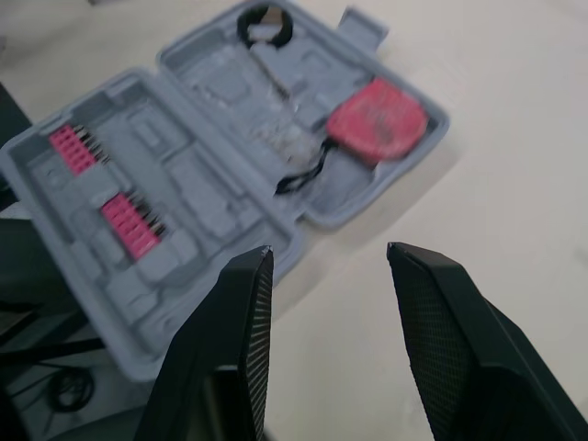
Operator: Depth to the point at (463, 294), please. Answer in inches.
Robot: 2.6 inches.
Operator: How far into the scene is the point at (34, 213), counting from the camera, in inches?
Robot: 8.8 inches.
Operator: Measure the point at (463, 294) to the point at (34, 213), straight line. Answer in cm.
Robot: 25.3 centimetres.
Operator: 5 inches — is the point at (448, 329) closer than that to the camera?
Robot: Yes.
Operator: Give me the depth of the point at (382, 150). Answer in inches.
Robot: 8.8 inches.
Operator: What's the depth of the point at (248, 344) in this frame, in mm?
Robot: 62 millimetres.
